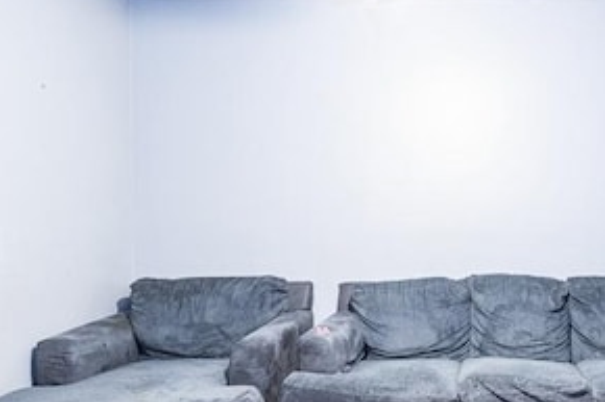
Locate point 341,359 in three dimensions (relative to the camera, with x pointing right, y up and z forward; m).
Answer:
(0.20, -0.81, 3.49)

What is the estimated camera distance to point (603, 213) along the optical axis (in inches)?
157

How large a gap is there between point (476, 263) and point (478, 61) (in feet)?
4.13

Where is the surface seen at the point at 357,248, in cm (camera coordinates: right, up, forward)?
(36, -31, 434)

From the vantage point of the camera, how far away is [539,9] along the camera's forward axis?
414 centimetres

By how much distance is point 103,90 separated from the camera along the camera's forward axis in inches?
173

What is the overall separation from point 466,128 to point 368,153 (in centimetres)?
63

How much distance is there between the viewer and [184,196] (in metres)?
4.59

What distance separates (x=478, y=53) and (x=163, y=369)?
2581mm

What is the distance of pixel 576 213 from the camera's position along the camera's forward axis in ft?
13.3

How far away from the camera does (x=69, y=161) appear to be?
160 inches

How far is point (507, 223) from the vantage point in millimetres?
4137

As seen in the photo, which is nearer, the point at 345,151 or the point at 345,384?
the point at 345,384

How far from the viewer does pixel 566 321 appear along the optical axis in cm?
374

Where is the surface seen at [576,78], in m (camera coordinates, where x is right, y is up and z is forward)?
(1.70, 0.77, 4.08)

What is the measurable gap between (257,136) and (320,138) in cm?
40

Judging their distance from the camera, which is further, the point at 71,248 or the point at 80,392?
the point at 71,248

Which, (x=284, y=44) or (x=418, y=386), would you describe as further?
(x=284, y=44)

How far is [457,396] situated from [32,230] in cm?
226

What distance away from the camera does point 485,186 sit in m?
4.17

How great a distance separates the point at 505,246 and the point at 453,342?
29.0 inches
